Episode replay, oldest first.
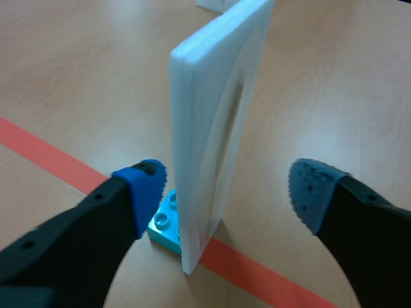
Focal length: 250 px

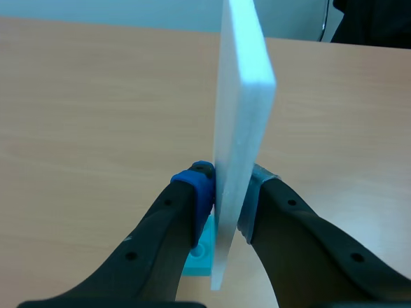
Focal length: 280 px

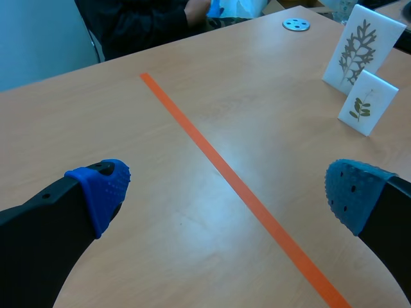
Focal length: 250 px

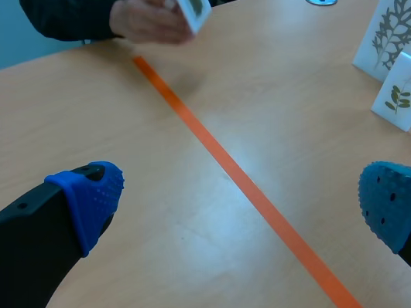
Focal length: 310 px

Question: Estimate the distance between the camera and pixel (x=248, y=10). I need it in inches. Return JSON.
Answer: {"value_in": 24.6}

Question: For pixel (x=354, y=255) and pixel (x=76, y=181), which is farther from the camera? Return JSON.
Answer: {"value": "pixel (x=354, y=255)"}

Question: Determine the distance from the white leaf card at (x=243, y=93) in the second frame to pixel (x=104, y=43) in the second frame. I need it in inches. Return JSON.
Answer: {"value_in": 15.5}

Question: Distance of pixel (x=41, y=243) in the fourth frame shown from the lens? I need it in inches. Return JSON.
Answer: {"value_in": 3.0}

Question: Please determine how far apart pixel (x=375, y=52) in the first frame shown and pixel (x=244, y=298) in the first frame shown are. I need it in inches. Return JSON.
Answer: {"value_in": 13.8}

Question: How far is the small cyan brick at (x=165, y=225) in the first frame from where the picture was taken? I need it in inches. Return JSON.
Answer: {"value_in": 6.2}

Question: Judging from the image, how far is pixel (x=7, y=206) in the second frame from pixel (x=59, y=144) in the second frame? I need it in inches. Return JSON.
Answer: {"value_in": 2.8}

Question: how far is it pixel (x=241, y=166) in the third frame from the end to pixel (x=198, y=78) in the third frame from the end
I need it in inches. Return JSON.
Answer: {"value_in": 11.0}

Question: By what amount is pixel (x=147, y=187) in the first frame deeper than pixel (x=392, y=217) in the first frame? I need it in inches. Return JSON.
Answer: {"value_in": 1.3}

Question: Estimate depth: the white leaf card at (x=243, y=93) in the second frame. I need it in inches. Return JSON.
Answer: {"value_in": 2.2}

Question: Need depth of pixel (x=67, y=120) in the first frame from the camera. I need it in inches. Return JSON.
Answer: {"value_in": 8.7}

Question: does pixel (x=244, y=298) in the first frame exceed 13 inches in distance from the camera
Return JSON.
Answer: {"value": false}

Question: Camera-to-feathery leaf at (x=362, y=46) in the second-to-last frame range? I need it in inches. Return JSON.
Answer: {"value_in": 17.6}

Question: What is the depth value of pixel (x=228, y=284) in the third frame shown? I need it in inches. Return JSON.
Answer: {"value_in": 11.4}

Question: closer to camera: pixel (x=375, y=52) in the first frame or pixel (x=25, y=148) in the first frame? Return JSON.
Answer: {"value": "pixel (x=25, y=148) in the first frame"}

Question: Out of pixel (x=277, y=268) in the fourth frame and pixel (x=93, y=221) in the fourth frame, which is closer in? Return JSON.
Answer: {"value": "pixel (x=93, y=221) in the fourth frame"}

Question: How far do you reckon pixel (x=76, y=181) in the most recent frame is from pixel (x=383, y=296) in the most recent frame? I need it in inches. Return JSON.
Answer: {"value_in": 12.6}

